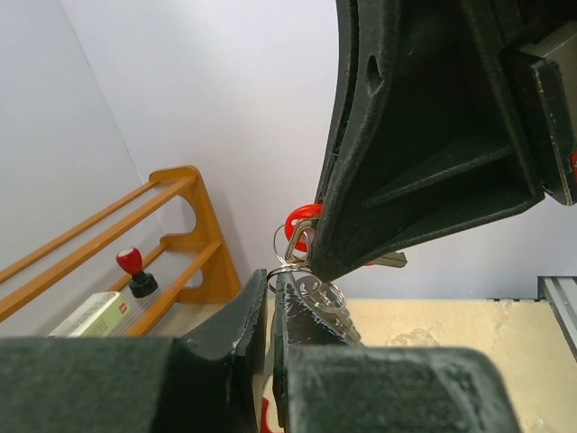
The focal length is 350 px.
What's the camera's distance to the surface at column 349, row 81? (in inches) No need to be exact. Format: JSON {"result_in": 4}
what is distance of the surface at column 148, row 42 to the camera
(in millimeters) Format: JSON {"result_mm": 609}
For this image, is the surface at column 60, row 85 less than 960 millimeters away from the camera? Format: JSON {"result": true}
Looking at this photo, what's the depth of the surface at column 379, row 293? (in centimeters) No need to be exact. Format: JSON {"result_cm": 70}
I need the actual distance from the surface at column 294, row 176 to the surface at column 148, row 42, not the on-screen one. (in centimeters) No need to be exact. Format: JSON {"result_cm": 35}
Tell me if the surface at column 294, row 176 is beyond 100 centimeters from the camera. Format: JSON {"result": false}
